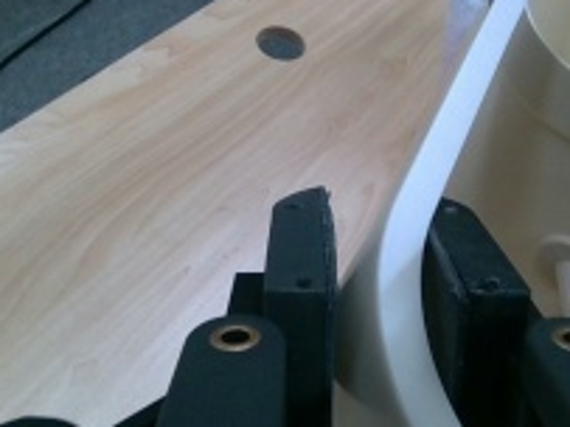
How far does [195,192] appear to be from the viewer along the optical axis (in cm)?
49.3

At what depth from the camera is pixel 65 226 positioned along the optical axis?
45.8cm

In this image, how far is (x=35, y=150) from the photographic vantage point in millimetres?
491

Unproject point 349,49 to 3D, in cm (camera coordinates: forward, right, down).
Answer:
(62.0, 6.7, -16.8)

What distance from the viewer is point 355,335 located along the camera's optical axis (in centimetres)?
8.5

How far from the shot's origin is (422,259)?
90 mm

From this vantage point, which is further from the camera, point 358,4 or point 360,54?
point 358,4

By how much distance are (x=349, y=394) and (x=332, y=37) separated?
1.892 ft

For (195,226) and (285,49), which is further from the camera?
(285,49)

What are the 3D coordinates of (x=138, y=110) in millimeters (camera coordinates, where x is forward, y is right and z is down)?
(530, -124, -88)

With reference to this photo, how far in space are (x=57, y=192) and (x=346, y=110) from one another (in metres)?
0.264

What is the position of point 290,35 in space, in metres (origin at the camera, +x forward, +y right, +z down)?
(0.617, 0.007, -0.181)

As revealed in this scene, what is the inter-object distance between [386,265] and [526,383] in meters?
0.024

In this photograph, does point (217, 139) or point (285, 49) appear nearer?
point (217, 139)

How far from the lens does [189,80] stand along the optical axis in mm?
558

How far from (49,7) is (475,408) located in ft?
5.336

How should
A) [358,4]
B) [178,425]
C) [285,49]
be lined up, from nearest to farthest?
[178,425] < [285,49] < [358,4]

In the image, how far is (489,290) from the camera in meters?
0.075

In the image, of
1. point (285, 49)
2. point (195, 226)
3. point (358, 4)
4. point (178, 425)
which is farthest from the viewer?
point (358, 4)

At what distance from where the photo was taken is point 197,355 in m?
0.070

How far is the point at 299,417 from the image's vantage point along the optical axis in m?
0.080

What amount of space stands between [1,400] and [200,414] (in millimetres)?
377

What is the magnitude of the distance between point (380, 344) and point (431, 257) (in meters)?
0.016
